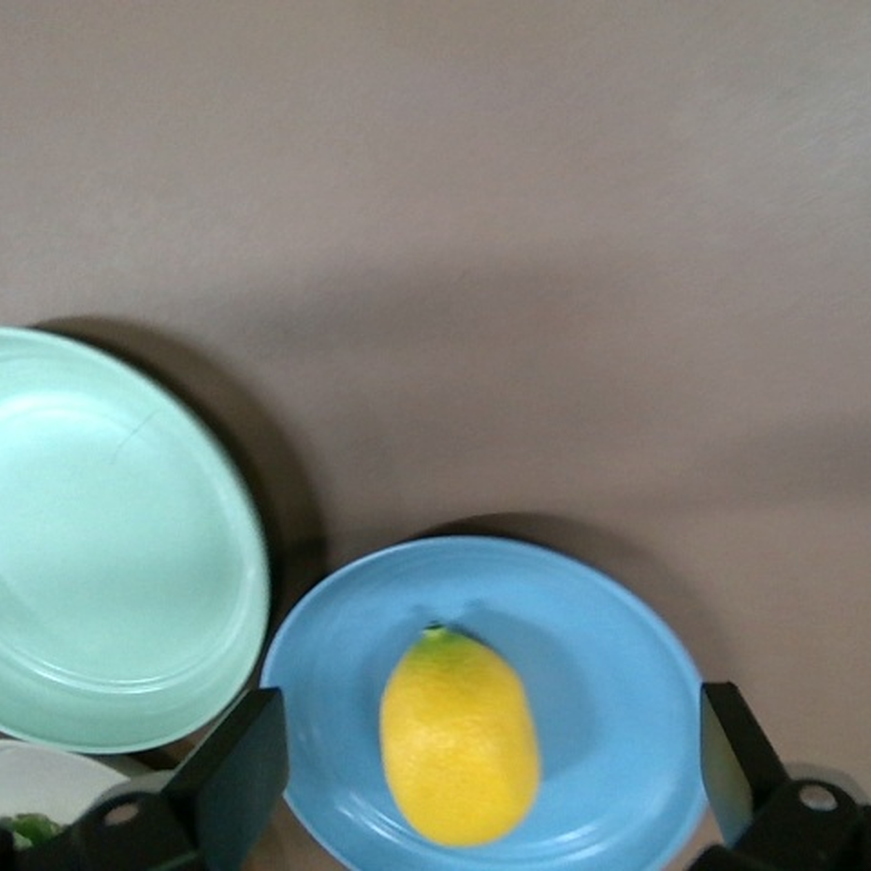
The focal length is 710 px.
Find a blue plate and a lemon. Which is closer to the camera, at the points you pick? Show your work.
Blue plate: pixel (628, 674), depth: about 29.7 cm
Lemon: pixel (459, 735), depth: about 25.9 cm
Depths: 25.9 < 29.7
Closer to the camera: lemon
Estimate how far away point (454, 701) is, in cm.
26.2
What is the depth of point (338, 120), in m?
0.258
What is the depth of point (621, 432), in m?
0.281
